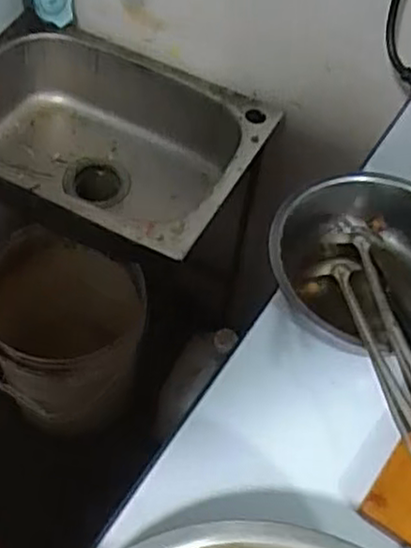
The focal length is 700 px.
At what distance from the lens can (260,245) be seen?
4.374 ft

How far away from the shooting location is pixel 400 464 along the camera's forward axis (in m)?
0.635

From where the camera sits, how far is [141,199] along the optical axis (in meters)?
1.176

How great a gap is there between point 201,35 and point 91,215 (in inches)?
14.01

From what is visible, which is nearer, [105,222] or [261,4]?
[105,222]

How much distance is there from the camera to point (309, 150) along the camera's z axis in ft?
3.765

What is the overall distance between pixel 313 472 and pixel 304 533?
0.137 m

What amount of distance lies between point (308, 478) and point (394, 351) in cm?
13.8

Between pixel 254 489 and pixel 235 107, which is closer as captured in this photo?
pixel 254 489

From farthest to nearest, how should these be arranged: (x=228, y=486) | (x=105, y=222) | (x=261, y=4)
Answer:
(x=261, y=4) > (x=105, y=222) > (x=228, y=486)

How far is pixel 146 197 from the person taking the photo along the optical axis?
46.33 inches

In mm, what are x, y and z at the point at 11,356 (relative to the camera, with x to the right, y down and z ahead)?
(-325, 138, 1148)

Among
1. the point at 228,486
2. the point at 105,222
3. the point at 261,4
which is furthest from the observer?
the point at 261,4

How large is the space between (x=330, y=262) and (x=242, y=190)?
57.6cm

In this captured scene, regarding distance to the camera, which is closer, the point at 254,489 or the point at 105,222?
the point at 254,489

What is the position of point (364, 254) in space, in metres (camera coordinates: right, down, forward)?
(0.155, -0.017, 0.715)

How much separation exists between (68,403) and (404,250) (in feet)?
2.346

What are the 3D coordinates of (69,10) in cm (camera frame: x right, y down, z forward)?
(-21.0, -40.3, 110.1)

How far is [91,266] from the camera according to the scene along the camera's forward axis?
134.4 cm

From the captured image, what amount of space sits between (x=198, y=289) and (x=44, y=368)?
40.1 centimetres

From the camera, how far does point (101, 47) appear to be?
43.00 inches

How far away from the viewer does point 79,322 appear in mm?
1420

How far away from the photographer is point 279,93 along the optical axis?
1.087 meters
